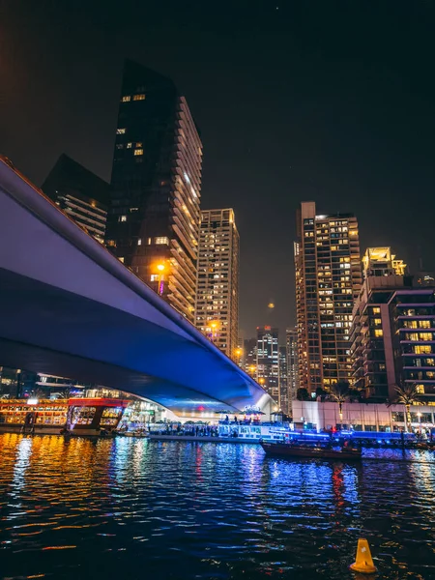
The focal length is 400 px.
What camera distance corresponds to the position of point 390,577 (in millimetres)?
11195

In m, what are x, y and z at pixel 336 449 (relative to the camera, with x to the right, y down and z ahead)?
(13.66, 18.30, 45.91)

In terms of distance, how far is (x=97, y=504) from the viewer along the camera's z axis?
19078mm

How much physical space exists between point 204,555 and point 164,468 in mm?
21997

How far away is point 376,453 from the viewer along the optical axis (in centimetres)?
5638

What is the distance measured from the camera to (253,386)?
6894 centimetres

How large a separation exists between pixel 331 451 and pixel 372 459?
20.8 feet

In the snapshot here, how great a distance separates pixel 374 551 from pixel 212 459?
30359 millimetres

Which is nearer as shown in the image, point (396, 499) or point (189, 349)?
point (396, 499)

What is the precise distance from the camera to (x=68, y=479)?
2545cm

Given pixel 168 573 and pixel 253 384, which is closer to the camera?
pixel 168 573

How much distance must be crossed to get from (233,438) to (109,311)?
58.8 metres

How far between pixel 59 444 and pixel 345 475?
126 ft

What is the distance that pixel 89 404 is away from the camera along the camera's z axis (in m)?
77.6

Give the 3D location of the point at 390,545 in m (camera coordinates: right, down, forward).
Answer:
(6.15, 9.11, 14.30)

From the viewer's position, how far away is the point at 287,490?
2456 centimetres

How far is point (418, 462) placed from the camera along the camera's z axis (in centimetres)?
4550

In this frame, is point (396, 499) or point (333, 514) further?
point (396, 499)

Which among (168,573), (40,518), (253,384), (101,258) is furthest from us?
(253,384)

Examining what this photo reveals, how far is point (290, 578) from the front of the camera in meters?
10.9

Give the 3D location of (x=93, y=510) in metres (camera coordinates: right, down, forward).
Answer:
(-5.51, 9.80, 17.81)

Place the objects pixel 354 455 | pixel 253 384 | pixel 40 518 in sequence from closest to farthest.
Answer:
pixel 40 518, pixel 354 455, pixel 253 384

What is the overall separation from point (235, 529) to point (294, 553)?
10.9 feet
